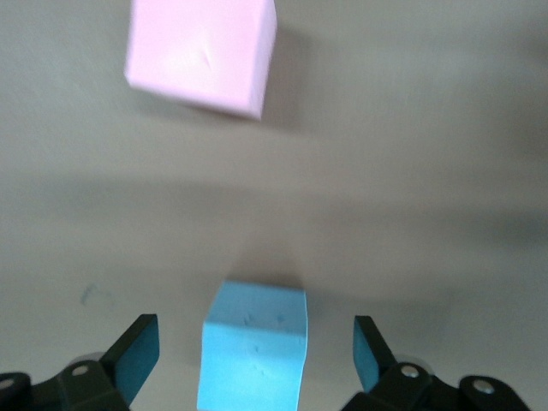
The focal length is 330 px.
Prompt: Will moving the gripper forward by 5.6 centimeters overshoot the light blue block at (255, 325) at the fingertips?
Response: yes

Prompt: Assuming the light blue block at (255, 325) stays put, should the pink block at (200, 53) be carried down or up in the picture to reach it?
Response: down

Prompt: To bring the pink block at (200, 53) into line with the stationary gripper, toward which side of the picture should it be moved?
Response: right

